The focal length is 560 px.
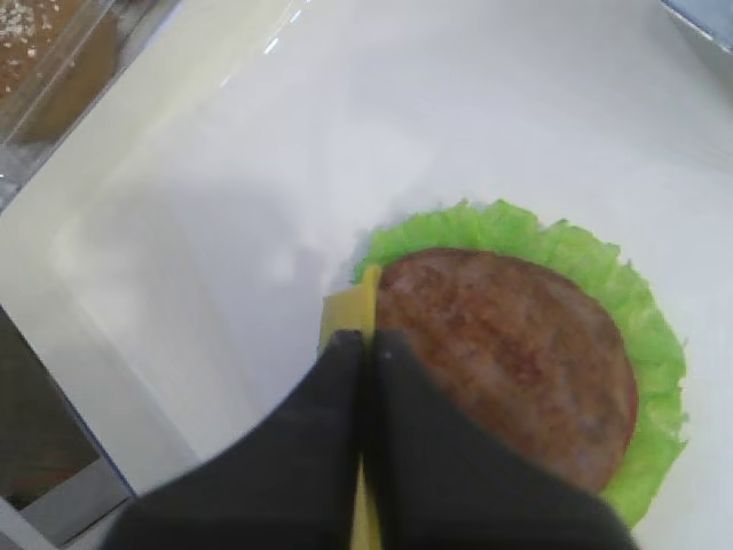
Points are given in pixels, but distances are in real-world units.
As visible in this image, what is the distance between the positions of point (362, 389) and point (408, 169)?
0.425 feet

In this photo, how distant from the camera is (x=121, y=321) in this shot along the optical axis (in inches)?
9.66

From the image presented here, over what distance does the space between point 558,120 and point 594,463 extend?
0.120 metres

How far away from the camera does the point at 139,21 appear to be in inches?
9.93

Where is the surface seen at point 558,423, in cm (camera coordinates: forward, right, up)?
(15.9, 5.3, -4.7)

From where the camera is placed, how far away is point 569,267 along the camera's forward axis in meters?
0.185

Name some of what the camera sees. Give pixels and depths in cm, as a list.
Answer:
- hamburger (509, 355): 16.5 cm

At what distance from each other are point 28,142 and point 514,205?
19.5 centimetres

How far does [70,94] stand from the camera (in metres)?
0.234

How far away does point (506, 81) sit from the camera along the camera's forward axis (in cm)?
21.4

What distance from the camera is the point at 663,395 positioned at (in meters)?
0.171

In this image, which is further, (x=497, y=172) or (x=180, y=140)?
(x=180, y=140)

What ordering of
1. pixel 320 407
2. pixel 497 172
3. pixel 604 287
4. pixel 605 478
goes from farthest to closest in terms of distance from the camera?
pixel 497 172 → pixel 604 287 → pixel 605 478 → pixel 320 407

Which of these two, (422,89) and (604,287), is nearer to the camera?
(604,287)

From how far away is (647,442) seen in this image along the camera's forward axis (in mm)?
170

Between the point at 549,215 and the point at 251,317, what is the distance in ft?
0.406

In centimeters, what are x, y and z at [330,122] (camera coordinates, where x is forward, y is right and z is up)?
(23.1, -1.6, 5.6)

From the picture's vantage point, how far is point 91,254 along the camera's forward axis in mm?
253
